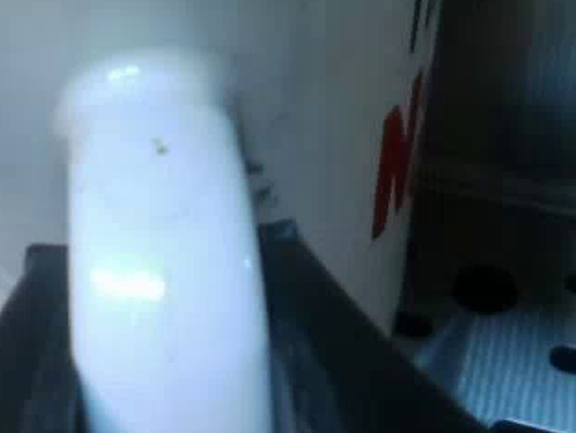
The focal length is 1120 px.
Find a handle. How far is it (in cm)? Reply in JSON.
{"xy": [162, 253], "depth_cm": 9.2}
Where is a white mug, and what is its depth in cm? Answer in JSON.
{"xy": [138, 100], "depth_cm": 10.9}
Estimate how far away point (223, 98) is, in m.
0.11
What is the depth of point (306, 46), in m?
0.12
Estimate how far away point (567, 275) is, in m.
0.18
